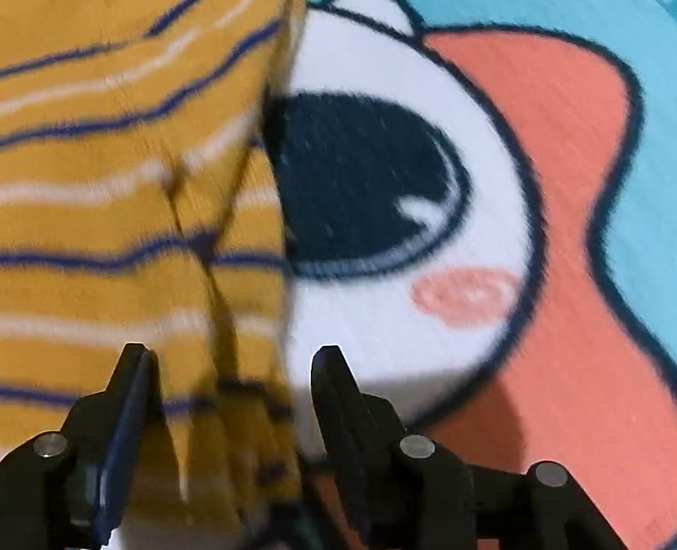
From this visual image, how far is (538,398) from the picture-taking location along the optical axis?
0.475ft

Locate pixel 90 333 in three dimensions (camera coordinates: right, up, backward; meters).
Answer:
(-0.067, -0.017, -0.113)

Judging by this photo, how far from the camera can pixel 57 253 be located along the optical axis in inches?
4.57

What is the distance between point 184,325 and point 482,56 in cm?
17.8

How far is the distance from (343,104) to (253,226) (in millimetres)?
86

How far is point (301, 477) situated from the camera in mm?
140

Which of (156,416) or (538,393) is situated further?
(538,393)

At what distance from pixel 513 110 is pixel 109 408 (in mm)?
186

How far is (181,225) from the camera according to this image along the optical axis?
0.395 ft

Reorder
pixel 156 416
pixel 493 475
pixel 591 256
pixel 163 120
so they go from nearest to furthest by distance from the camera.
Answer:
1. pixel 493 475
2. pixel 156 416
3. pixel 163 120
4. pixel 591 256

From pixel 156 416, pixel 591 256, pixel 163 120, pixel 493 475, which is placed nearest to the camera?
pixel 493 475

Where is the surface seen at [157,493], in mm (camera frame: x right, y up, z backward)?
(-43, -58, -104)

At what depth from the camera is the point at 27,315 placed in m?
0.11

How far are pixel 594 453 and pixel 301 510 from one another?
0.10 m

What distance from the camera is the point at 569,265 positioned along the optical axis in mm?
160

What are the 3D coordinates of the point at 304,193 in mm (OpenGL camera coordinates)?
(-13, 31, -175)

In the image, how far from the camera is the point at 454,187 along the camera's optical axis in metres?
0.17

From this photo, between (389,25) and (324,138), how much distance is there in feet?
0.25

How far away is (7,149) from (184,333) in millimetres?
94

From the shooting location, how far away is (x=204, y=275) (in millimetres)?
117

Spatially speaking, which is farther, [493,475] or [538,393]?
[538,393]

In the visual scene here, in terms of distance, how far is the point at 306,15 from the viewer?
210 millimetres
